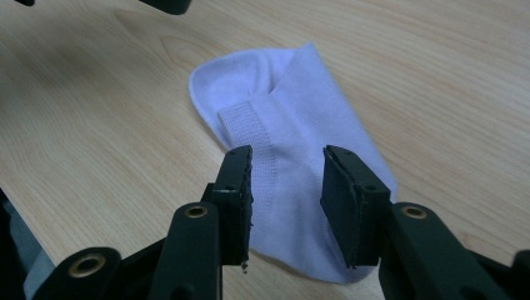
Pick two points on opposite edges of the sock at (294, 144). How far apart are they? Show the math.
True span ~ 13.5 cm
Edges: (257, 50), (350, 281)
Span in pixels = sqrt((350 - 257)**2 + (281 - 50)**2) = 249 px
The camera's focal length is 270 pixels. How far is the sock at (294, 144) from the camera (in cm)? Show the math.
Depth = focal length * true span / span in pixels = 270 * 13.5 / 249 = 14.6 cm
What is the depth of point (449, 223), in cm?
12.5
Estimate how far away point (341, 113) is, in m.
0.139
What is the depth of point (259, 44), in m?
0.185
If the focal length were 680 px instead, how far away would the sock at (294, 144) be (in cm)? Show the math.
Depth = focal length * true span / span in pixels = 680 * 13.5 / 249 = 36.9 cm
